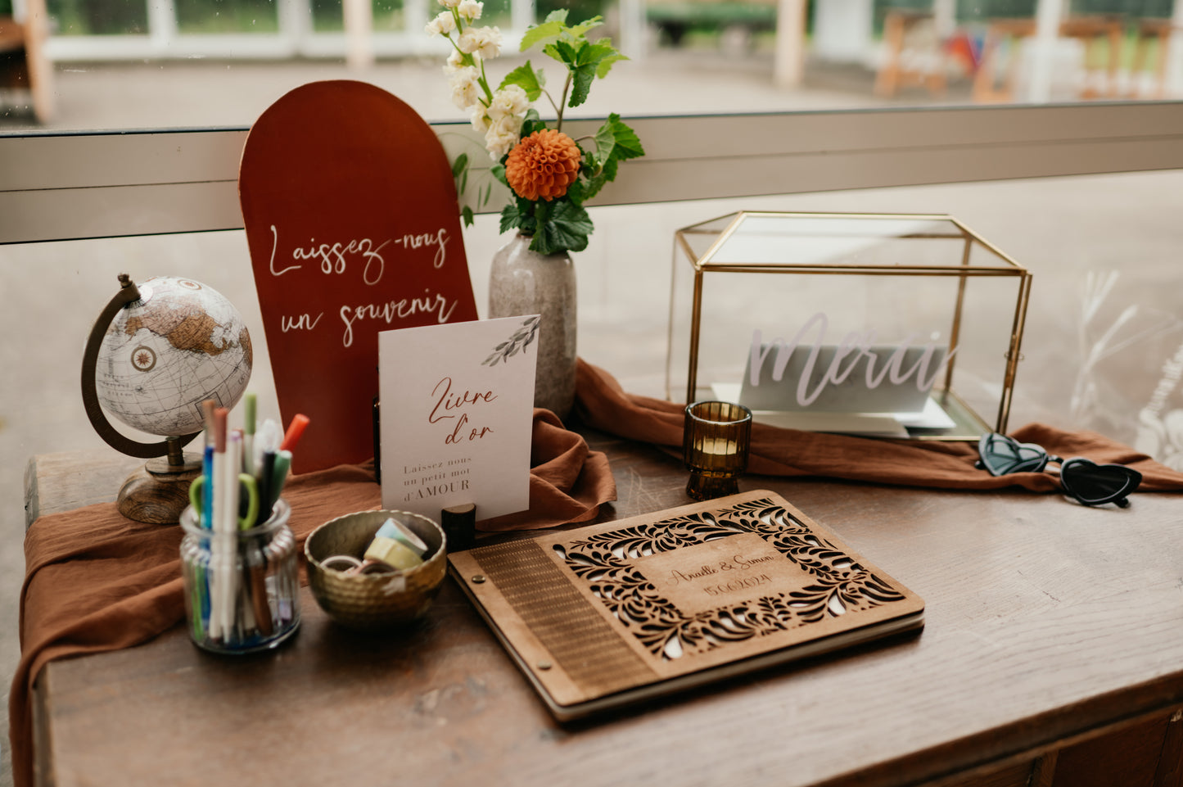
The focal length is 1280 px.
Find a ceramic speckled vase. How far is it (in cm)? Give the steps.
Position in the image: (548, 300)
Edge pixels: (517, 234), (569, 412)
Apparent span = √((569 − 517)² + (412 − 234)²) = 185 px
Real span ≈ 14.1 cm
Distance from the camera = focal length × real span / apparent span = 1280 × 14.1 / 185 = 97.6 cm
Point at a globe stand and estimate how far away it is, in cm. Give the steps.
Position in the image: (162, 456)
Edge pixels: (98, 316), (167, 522)
Apparent span = √((167 − 98)² + (522 − 316)²) = 217 px
Real span ≈ 14.5 cm
Distance from the camera = focal length × real span / apparent span = 1280 × 14.5 / 217 = 85.5 cm
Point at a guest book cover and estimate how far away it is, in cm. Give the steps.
Position in the image: (675, 600)
Edge pixels: (484, 614), (917, 597)
Apparent span = √((917 − 484)² + (614 − 597)²) = 433 px
Real span ≈ 26.5 cm
Distance from the camera = focal length × real span / apparent span = 1280 × 26.5 / 433 = 78.3 cm
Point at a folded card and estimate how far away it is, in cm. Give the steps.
Position in the image: (457, 414)
Edge pixels: (435, 518), (471, 322)
Apparent span = √((471 − 435)² + (518 − 322)²) = 199 px
Real span ≈ 12.9 cm
Distance from the camera = focal length × real span / apparent span = 1280 × 12.9 / 199 = 83.0 cm
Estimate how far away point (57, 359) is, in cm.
100.4
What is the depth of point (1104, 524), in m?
0.911
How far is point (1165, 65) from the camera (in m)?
1.354
